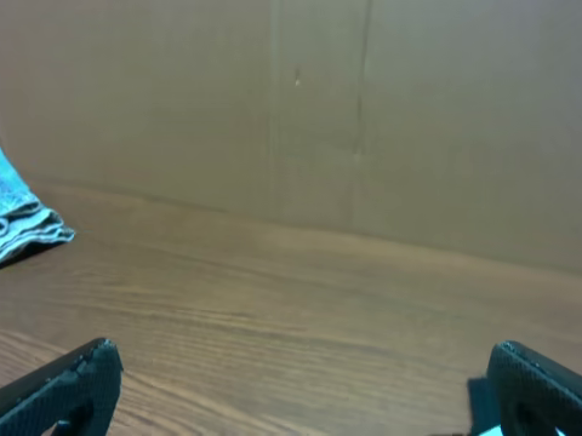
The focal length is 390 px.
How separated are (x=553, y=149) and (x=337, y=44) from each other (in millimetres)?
334

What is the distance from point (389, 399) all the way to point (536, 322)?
0.756ft

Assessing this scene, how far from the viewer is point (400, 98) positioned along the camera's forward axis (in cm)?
56.5

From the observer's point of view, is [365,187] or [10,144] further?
[10,144]

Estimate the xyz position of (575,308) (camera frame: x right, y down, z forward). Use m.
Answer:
(0.365, 0.116, 0.489)

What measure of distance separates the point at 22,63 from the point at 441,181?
2.713ft

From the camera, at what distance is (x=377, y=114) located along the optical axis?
58.5 cm

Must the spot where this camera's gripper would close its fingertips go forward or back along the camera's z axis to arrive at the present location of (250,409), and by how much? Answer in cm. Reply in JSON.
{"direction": "forward", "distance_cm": 25.6}

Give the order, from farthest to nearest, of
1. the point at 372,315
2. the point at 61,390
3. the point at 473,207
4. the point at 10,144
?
1. the point at 10,144
2. the point at 473,207
3. the point at 372,315
4. the point at 61,390

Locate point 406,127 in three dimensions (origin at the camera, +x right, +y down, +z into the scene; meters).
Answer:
(0.172, -0.134, 0.577)

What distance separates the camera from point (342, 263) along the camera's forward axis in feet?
1.91

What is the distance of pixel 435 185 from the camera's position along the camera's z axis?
0.59 metres

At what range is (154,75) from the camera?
691mm

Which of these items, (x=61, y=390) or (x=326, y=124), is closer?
(x=61, y=390)

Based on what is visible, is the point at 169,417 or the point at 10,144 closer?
the point at 169,417

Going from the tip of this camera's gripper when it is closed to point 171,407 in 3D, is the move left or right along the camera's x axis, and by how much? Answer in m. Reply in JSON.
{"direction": "left", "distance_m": 0.109}

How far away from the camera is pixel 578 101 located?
49.0 centimetres

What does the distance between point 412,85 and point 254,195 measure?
32.4 cm

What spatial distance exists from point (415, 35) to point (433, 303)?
0.36 m

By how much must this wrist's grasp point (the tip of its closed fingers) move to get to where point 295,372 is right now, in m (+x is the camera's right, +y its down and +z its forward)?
(0.002, 0.119, 0.296)

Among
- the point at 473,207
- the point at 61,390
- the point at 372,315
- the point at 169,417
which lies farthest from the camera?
the point at 473,207

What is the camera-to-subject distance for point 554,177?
0.53m

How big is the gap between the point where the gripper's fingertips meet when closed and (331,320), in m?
0.38

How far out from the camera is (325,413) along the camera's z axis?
34.8 centimetres

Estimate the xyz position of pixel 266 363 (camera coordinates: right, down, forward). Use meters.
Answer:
(-0.025, 0.149, 0.401)

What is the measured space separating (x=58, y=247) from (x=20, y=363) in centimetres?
25.4

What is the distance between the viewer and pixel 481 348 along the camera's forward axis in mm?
422
